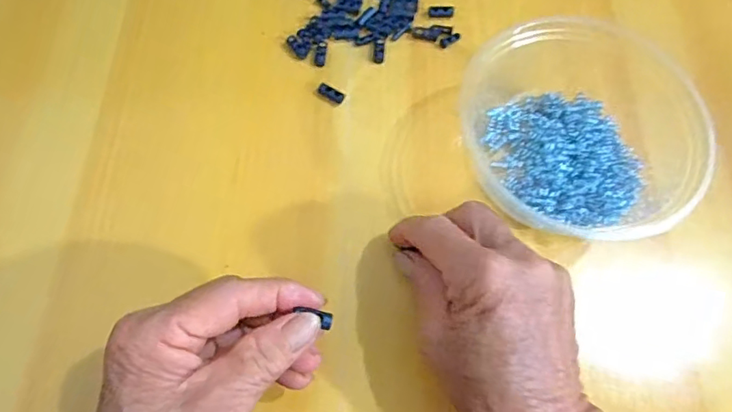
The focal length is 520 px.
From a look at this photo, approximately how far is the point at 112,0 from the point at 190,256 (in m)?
0.209

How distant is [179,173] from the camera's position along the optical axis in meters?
0.329

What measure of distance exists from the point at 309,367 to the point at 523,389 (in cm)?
9.8

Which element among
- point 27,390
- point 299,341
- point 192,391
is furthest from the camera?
point 27,390

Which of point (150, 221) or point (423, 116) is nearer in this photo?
point (150, 221)

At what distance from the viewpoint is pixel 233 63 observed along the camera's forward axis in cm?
35.9

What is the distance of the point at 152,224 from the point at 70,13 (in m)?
0.179

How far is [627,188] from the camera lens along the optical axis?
1.029 feet

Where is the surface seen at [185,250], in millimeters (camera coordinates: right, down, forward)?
(-109, 26, 311)

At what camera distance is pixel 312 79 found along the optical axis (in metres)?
0.355

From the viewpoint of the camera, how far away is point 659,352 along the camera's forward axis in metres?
0.714

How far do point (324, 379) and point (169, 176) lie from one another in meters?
0.158

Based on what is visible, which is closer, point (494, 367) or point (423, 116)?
point (494, 367)

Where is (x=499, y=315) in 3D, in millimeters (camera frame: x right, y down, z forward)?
(57, 47, 231)

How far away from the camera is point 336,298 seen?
0.305 m

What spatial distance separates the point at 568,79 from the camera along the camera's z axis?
0.369 m

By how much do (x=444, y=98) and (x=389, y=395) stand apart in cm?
19.3

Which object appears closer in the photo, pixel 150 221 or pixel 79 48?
pixel 150 221

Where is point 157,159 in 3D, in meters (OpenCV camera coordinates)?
(-0.136, -0.030, 0.331)

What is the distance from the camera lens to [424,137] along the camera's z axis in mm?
345

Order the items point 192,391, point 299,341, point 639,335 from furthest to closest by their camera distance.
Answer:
point 639,335 > point 299,341 > point 192,391

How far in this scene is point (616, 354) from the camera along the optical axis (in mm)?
749

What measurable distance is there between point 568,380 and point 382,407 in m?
0.098
